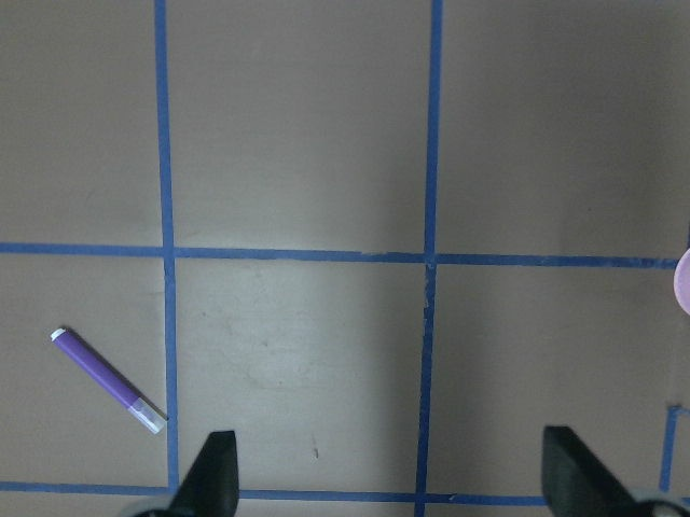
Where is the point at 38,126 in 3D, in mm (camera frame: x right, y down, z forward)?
(-276, -119, 444)

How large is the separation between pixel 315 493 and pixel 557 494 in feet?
1.331

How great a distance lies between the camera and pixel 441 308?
0.469 meters

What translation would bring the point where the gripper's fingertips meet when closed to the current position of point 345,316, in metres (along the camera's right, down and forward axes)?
(-0.015, -0.005, 0.309)

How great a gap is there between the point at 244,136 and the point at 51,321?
25.1 cm

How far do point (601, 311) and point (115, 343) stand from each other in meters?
0.458

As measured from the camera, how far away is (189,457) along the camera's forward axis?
1.597 ft

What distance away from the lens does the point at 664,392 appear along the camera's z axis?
1.578ft

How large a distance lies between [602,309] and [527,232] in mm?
104

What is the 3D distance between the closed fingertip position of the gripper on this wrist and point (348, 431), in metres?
0.342

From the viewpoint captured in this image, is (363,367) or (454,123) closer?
(454,123)

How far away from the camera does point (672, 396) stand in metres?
0.482

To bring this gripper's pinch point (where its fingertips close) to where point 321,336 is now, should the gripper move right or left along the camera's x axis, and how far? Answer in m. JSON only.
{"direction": "left", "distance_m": 0.037}

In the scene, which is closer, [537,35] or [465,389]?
[537,35]

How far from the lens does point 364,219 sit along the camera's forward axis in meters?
0.457

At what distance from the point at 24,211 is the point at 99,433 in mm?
221

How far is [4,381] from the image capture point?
0.475 metres

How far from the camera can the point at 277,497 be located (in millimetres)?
494

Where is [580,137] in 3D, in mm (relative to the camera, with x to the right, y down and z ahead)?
(209, -111, 448)

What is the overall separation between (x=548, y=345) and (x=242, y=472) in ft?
1.050

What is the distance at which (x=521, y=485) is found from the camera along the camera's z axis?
19.41 inches

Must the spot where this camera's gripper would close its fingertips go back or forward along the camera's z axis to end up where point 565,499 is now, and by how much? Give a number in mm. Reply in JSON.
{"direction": "back", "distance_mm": 31}

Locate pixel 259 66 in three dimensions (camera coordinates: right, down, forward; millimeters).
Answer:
(-78, -171, 439)

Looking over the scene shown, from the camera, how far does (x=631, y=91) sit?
17.46 inches
